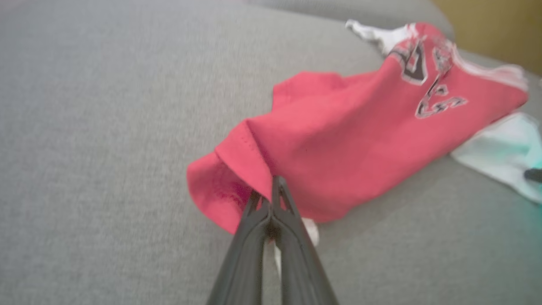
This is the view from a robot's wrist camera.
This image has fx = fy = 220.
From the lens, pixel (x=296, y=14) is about 33 cm away.
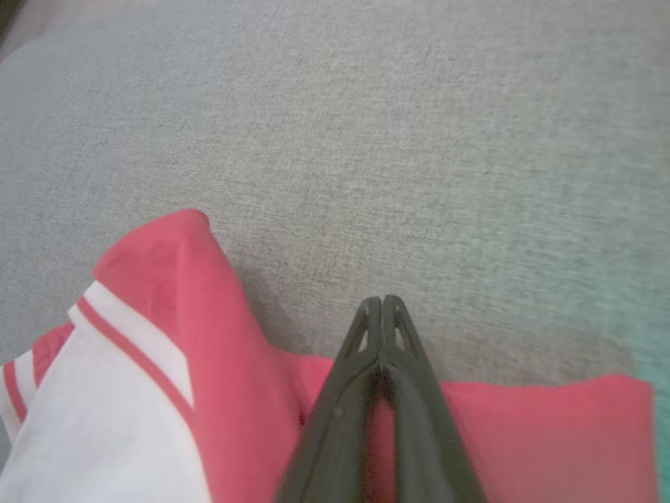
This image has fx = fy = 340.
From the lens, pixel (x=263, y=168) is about 16 cm away.
